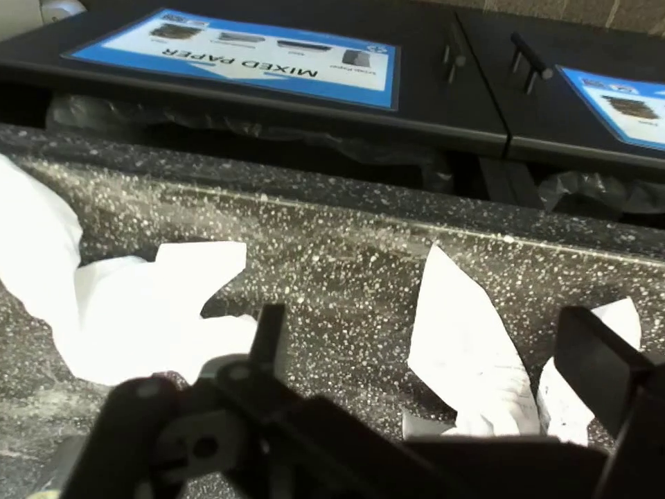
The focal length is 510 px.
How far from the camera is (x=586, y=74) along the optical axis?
1.965 feet

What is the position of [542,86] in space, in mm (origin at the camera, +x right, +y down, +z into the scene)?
(219, -169, 533)

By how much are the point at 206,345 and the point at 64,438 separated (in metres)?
0.215

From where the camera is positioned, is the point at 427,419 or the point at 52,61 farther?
the point at 52,61

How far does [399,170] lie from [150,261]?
25.1 centimetres

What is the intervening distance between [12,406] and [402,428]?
0.300 metres

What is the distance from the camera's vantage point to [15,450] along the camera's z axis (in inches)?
16.89

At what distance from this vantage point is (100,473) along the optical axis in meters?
0.083

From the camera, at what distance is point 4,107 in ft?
1.405

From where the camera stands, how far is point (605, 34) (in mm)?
838

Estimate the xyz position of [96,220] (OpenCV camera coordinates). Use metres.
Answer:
(-0.131, -0.016, 0.282)

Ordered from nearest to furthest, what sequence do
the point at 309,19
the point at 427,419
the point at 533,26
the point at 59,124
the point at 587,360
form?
the point at 587,360
the point at 427,419
the point at 59,124
the point at 309,19
the point at 533,26

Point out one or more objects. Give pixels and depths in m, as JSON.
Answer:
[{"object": "counter", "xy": [331, 276], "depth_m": 0.286}]

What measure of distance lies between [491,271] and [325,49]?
0.375 meters

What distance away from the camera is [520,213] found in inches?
10.82

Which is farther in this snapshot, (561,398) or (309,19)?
(309,19)

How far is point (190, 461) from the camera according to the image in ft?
0.361

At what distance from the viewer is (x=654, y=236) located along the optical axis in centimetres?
27.1
